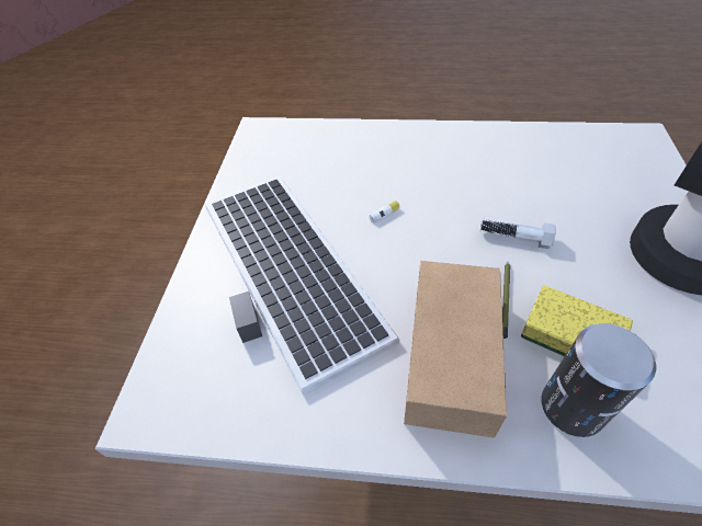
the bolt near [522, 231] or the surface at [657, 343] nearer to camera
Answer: The surface at [657, 343].
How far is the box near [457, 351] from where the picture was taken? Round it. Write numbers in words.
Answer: Forty-eight centimetres.
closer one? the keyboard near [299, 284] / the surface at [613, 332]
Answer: The surface at [613, 332].
